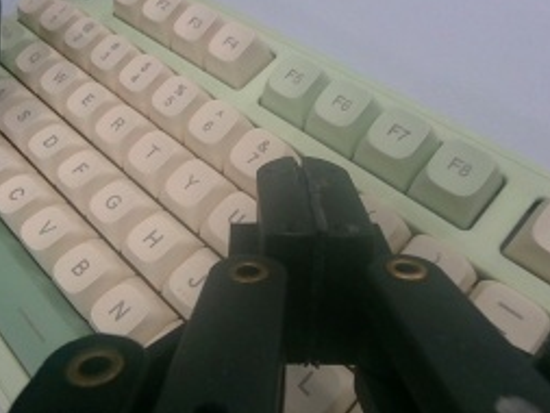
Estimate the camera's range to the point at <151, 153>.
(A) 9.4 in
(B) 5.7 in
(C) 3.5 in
(B) 5.7 in
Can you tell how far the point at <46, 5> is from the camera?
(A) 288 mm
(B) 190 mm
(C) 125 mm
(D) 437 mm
(B) 190 mm
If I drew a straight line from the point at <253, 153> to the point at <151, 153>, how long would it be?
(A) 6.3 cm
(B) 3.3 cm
(B) 3.3 cm
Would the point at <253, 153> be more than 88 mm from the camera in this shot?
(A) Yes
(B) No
(A) Yes
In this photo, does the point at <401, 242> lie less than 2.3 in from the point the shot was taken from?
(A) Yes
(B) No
(B) No
